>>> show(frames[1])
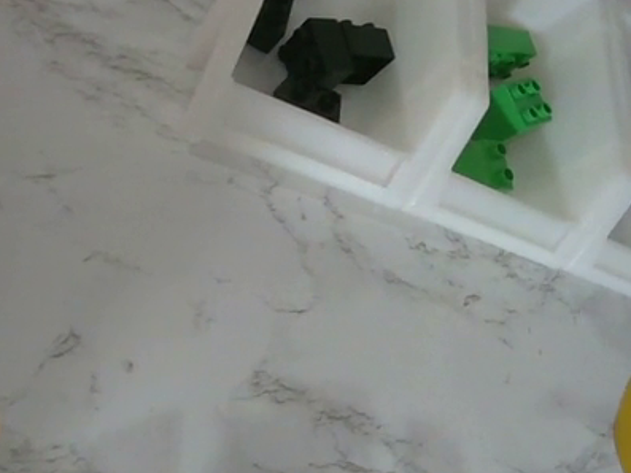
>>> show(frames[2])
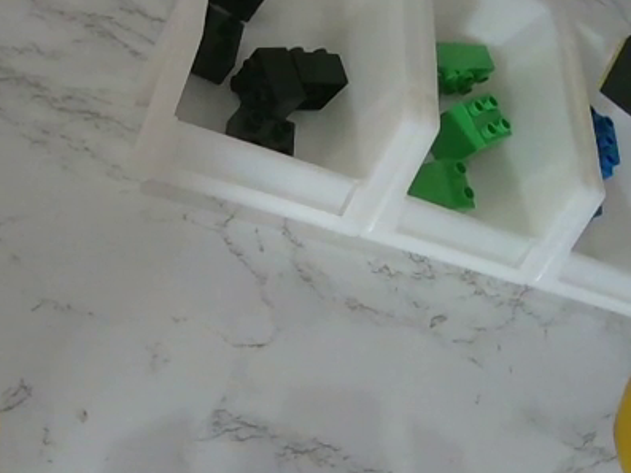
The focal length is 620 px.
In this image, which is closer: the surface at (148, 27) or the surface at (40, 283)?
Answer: The surface at (40, 283)
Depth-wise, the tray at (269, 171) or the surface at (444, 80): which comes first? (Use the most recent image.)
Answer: The tray at (269, 171)
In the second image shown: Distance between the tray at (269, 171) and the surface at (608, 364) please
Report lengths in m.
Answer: 0.289 m
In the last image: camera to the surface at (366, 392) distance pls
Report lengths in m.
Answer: 0.322 m
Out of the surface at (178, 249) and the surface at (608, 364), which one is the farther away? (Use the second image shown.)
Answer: The surface at (608, 364)
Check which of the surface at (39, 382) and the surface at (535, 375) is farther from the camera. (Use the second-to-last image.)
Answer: The surface at (535, 375)
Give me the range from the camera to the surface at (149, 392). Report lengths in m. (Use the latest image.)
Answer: 0.266 m
